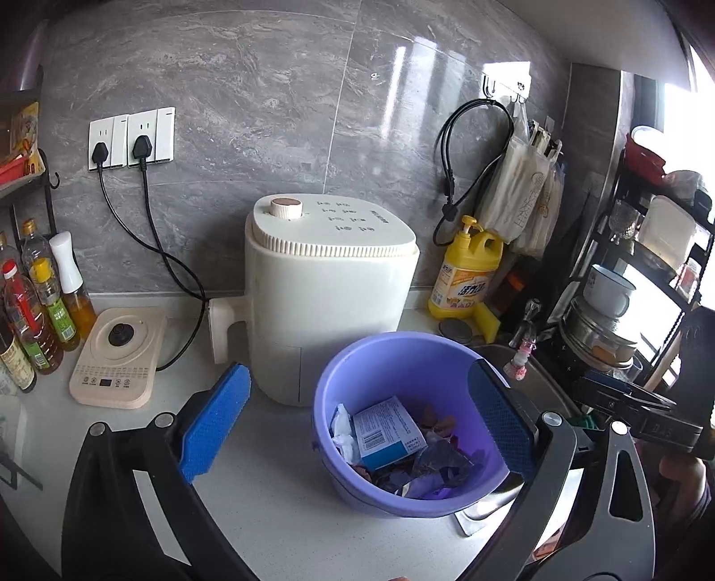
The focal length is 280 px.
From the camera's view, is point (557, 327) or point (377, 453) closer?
point (377, 453)

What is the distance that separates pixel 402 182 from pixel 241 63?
1.171 feet

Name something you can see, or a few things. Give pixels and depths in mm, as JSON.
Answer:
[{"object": "purple plastic bucket", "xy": [358, 380], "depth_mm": 292}, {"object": "white appliance", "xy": [331, 286], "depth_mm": 268}, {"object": "white counter", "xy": [268, 514], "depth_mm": 227}]

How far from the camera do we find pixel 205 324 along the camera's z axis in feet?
1.55

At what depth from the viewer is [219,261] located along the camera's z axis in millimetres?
458

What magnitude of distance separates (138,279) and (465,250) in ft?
2.16

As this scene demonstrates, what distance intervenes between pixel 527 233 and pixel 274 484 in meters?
0.68

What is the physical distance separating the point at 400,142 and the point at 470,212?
23.2 cm

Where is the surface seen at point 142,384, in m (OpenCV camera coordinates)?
(-0.318, 0.145, 0.297)

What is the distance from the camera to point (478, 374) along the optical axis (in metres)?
0.10

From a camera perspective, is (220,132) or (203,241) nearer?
(220,132)

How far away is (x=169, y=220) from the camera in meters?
0.38

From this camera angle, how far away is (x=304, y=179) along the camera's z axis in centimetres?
43.1

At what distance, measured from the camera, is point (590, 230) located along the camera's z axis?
0.46 meters

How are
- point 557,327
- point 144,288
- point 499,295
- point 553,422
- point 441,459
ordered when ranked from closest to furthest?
1. point 553,422
2. point 441,459
3. point 144,288
4. point 557,327
5. point 499,295

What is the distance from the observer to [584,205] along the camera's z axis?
482 mm

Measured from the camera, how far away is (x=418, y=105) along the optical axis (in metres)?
0.41

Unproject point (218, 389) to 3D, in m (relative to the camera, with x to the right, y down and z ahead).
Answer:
(-0.049, 0.036, 0.083)
